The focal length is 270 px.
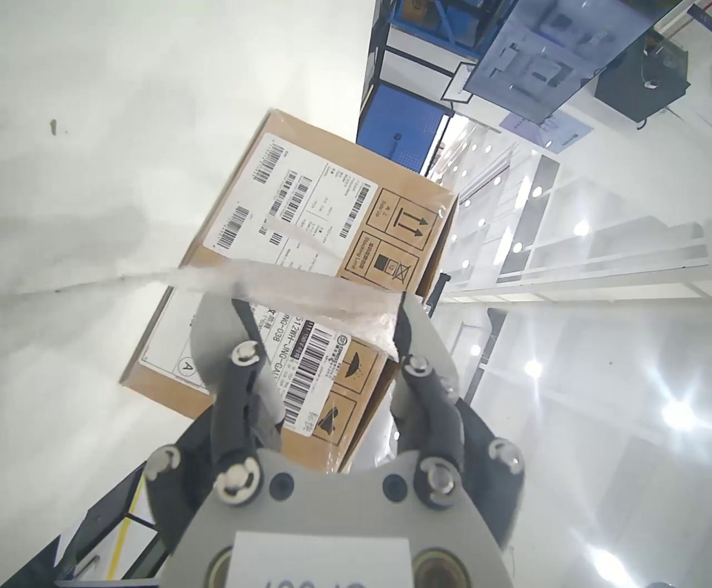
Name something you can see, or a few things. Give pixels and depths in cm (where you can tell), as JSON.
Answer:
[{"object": "clear tape strip", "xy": [312, 292]}, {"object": "barcoded shipping label", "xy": [289, 190], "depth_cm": 19.8}]

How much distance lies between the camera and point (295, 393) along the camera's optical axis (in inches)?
7.29

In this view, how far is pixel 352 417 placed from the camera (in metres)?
0.187

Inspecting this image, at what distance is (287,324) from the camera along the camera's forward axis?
190 millimetres

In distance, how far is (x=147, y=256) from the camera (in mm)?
150

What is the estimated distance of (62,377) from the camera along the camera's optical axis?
0.126 meters

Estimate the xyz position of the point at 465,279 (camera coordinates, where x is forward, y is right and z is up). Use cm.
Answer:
(528.6, 249.9, 38.9)

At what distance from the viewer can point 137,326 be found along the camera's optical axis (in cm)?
16.9

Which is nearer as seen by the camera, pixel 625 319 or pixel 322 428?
pixel 322 428

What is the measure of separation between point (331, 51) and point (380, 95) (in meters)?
3.709

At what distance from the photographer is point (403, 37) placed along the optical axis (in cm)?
257.9

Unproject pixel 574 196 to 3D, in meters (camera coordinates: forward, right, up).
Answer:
(3.919, 3.627, 1.586)

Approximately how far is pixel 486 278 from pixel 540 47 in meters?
3.757

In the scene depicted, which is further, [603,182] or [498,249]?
[498,249]

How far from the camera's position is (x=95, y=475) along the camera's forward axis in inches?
7.07

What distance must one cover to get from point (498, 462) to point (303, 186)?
19.6 centimetres

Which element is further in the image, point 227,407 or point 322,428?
point 322,428

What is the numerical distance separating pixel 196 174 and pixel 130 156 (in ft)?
0.159
